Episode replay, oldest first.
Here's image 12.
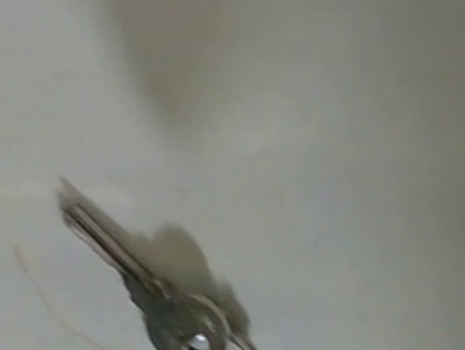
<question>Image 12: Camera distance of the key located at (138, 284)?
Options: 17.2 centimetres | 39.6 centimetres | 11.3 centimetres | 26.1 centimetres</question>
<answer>11.3 centimetres</answer>
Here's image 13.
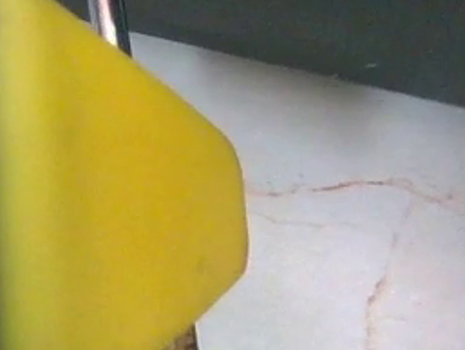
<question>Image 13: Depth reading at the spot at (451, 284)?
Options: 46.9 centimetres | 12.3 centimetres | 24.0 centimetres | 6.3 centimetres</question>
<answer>12.3 centimetres</answer>
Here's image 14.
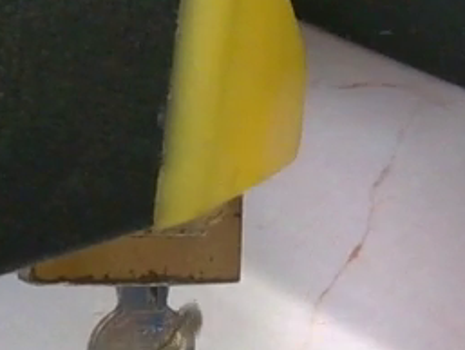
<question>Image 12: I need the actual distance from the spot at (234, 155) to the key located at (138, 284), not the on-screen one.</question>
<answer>2.7 centimetres</answer>
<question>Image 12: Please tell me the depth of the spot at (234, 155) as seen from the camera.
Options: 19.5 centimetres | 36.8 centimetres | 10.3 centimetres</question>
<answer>10.3 centimetres</answer>
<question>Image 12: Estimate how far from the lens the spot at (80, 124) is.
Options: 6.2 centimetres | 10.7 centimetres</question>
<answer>10.7 centimetres</answer>
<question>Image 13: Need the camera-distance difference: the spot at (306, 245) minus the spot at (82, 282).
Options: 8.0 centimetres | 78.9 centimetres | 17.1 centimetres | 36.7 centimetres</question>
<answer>8.0 centimetres</answer>
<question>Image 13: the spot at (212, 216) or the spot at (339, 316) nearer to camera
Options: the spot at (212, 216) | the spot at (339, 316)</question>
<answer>the spot at (212, 216)</answer>
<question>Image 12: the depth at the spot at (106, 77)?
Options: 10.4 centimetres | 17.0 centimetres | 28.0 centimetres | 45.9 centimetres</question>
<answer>10.4 centimetres</answer>
